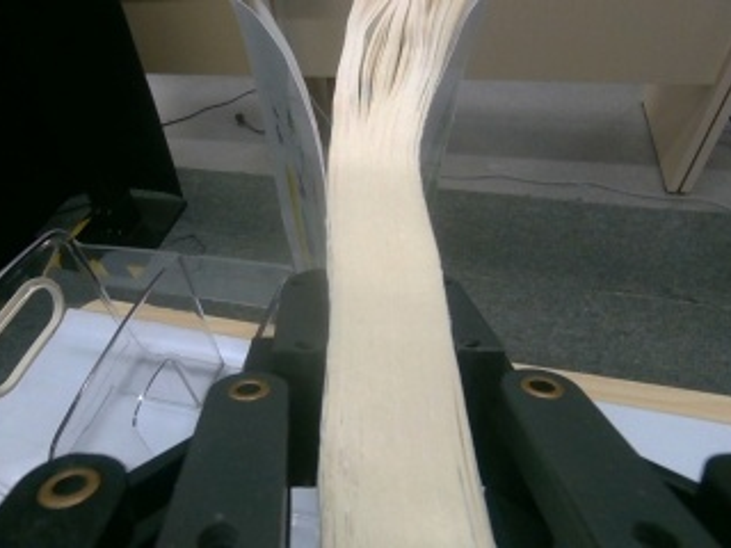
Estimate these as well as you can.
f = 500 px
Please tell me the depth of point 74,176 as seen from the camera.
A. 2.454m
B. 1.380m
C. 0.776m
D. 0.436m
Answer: B.
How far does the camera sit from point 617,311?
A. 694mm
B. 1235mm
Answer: B.
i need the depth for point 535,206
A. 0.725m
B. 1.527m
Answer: B.
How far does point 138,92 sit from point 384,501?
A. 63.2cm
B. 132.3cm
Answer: B.
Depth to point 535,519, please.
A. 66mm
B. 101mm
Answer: A.
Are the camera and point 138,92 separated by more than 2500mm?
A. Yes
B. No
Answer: B.
